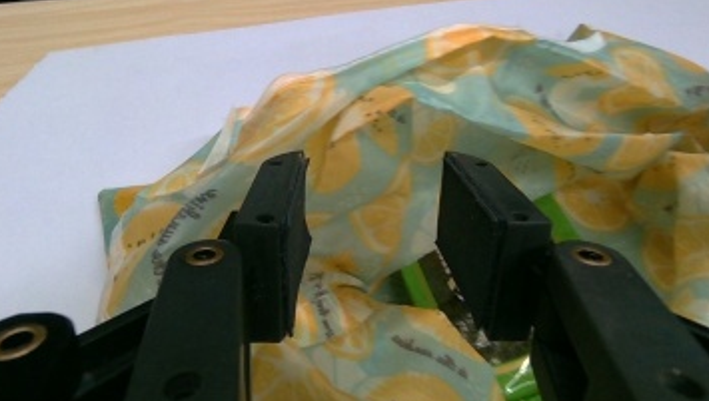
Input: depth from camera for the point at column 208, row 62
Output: Estimated at 30.1 cm.
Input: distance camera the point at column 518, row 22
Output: 38.3 cm, roughly.
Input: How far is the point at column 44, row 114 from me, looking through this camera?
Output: Looks like 25.8 cm.
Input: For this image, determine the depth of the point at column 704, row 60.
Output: Depth: 38.4 cm.
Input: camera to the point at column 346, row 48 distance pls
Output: Around 32.9 cm.
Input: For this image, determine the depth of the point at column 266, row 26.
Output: Looks like 33.3 cm.
